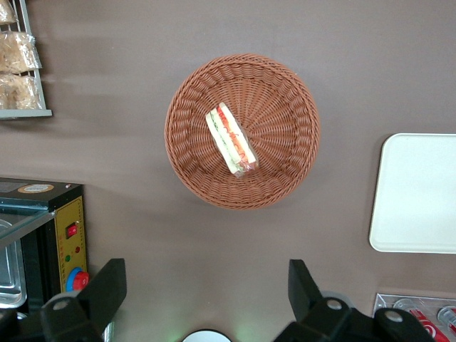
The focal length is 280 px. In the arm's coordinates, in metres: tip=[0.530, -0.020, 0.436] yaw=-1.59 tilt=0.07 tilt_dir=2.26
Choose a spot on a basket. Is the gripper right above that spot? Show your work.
Basket: at (285, 93)
Spot straight below the gripper: (230, 167)
Offset right in the image: about 0.102 m
Offset up in the image: about 0.125 m
Image right, in the arm's axes = (cos(yaw), sin(yaw)) = (cos(-1.59), sin(-1.59)) = (-0.019, -1.000)
Image up, in the arm's axes = (-sin(yaw), cos(yaw)) = (1.000, -0.019)
Move = offset right * image right + offset up * image up = 0.102 * (-0.019, -1.000) + 0.125 * (1.000, -0.019) = (0.123, -0.104) m
Target = tip + move = (0.530, -0.020) + (0.123, -0.104) = (0.653, -0.124) m
Distance to move = sqrt(0.123^2 + (-0.104)^2) = 0.161 m
Lined up (within 0.02 m)? 0.161 >= 0.02, so no
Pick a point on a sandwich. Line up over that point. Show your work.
Sandwich: at (231, 140)
Spot straight below the gripper: (230, 167)
Offset right in the image: about -0.001 m
Offset up in the image: about 0.042 m
Image right, in the arm's axes = (cos(yaw), sin(yaw)) = (cos(-1.59), sin(-1.59)) = (-0.019, -1.000)
Image up, in the arm's axes = (-sin(yaw), cos(yaw)) = (1.000, -0.019)
Move = offset right * image right + offset up * image up = -0.001 * (-0.019, -1.000) + 0.042 * (1.000, -0.019) = (0.042, 0.000) m
Target = tip + move = (0.530, -0.020) + (0.042, 0.000) = (0.572, -0.020) m
Distance to move = sqrt(0.042^2 + 0.000^2) = 0.042 m
Lined up to begin with (within 0.02 m)? 0.042 >= 0.02, so no
